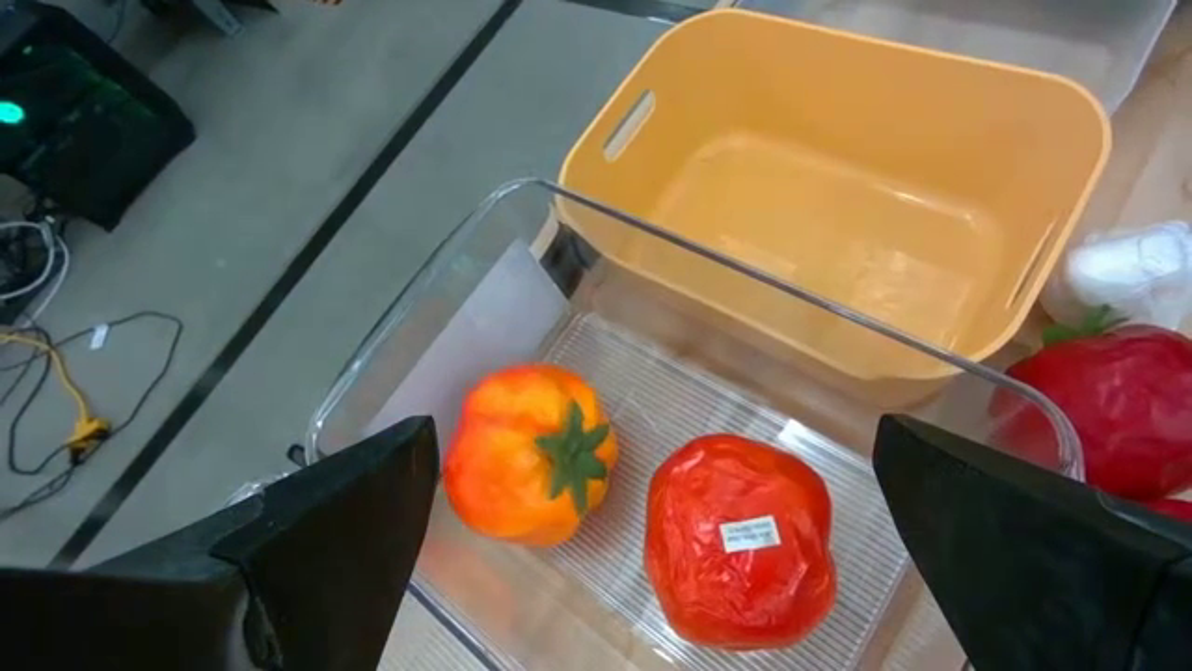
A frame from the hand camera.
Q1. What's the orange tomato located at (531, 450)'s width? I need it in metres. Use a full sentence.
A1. The estimated width of the orange tomato located at (531, 450) is 0.069 meters.

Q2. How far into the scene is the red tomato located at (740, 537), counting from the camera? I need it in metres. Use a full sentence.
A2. Relative to the camera, the red tomato located at (740, 537) sits at a depth of 0.215 meters.

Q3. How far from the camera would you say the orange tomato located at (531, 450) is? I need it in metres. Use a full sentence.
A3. The camera is separated from the orange tomato located at (531, 450) by 0.247 meters.

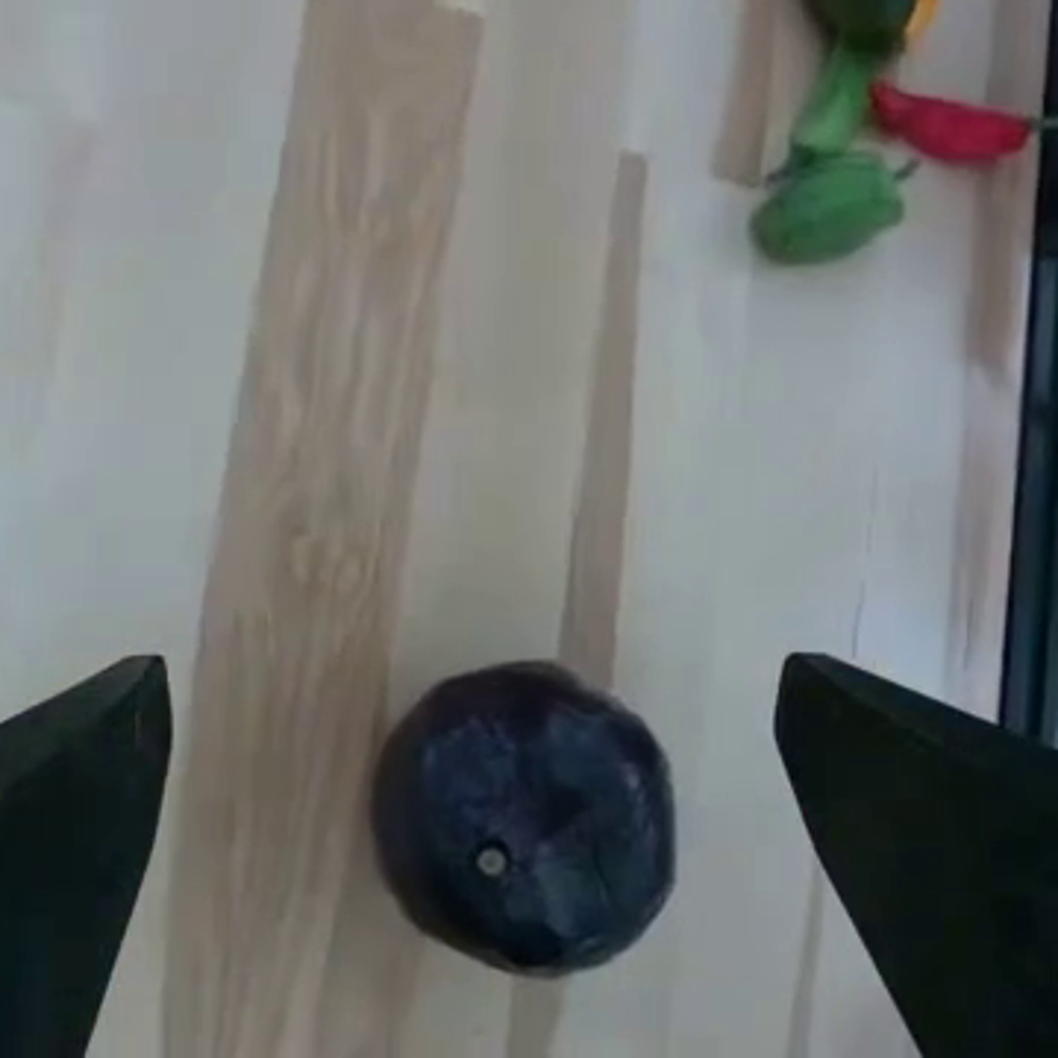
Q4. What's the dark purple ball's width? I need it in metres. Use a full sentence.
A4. The estimated width of the dark purple ball is 0.065 meters.

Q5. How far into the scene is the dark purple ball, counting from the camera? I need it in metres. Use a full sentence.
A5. Relative to the camera, the dark purple ball sits at a depth of 0.189 meters.

